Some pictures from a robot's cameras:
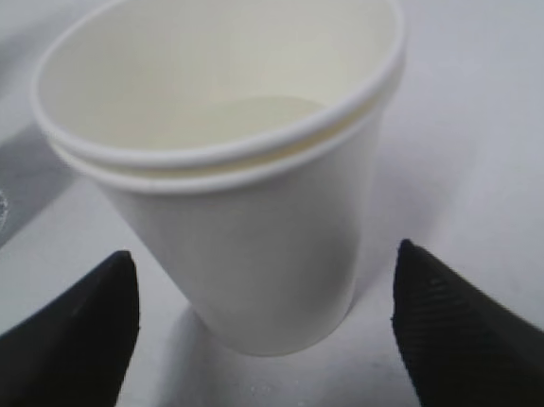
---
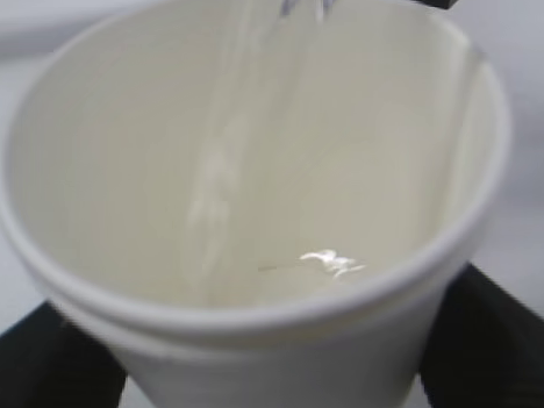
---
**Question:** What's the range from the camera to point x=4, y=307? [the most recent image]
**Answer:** approx. 229 millimetres

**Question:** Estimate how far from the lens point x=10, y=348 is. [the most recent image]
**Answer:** approx. 83 millimetres

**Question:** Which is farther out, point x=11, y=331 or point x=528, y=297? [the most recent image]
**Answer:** point x=528, y=297

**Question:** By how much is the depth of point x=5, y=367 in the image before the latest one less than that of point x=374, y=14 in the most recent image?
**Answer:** 23 millimetres

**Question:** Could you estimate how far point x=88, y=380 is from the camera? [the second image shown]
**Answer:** approx. 96 millimetres

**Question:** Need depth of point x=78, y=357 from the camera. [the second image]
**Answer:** approx. 91 millimetres

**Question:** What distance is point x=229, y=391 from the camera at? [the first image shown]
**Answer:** approx. 131 millimetres

